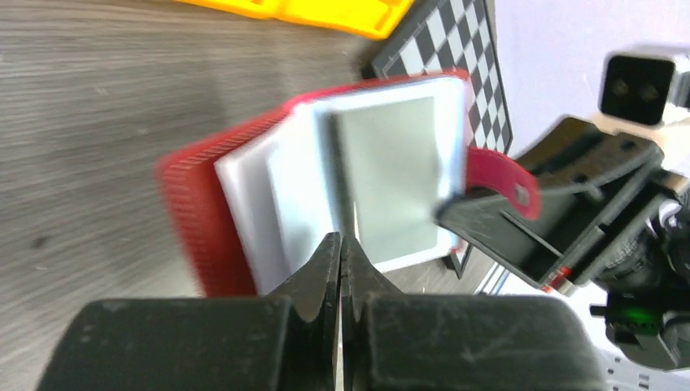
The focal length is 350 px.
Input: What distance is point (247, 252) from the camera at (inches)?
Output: It's about 4.5 inches away.
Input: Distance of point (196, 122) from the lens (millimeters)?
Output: The camera is 206 millimeters from point (196, 122).
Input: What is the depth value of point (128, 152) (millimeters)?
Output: Point (128, 152) sits about 180 millimeters away.
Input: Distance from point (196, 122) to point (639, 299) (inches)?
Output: Roughly 13.6 inches in a straight line.
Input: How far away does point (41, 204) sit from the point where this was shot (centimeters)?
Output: Depth: 15.4 centimeters.
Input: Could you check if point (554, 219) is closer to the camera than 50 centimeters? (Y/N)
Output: Y
